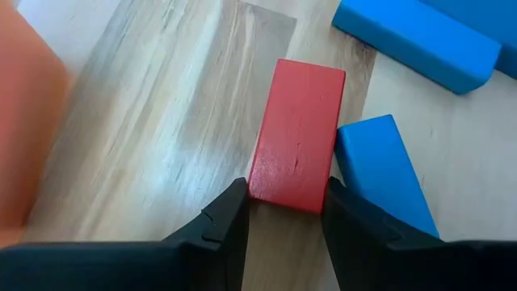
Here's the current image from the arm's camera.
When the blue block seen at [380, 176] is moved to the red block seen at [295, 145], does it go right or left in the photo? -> left
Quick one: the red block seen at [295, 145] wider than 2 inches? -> no
